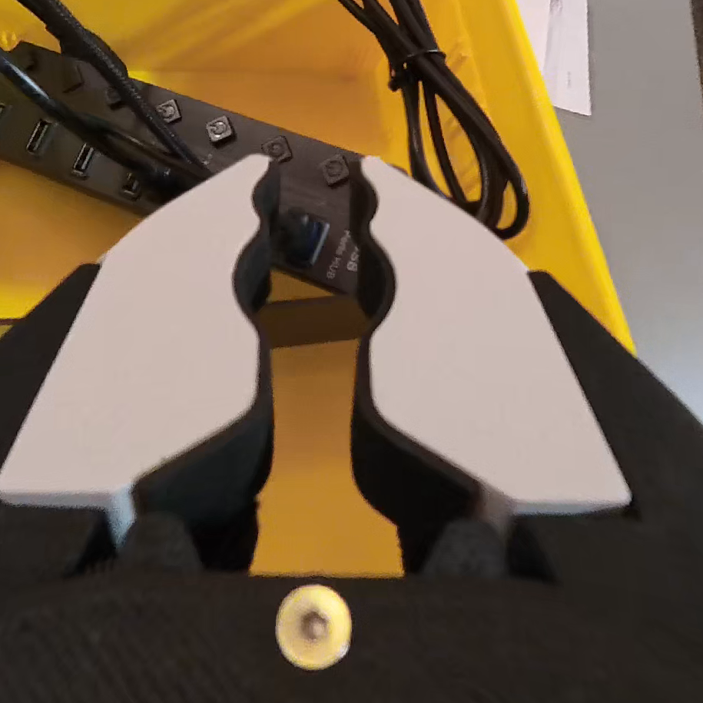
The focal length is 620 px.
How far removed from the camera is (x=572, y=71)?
334mm

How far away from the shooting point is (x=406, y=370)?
8.2 cm

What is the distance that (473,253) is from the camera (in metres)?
0.10

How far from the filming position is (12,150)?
214 mm

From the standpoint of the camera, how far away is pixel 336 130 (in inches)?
11.04

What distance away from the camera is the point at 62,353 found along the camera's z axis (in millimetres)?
81

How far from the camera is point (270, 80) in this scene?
0.28 metres

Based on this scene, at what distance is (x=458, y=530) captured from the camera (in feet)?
0.22

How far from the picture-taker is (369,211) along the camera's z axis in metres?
0.11
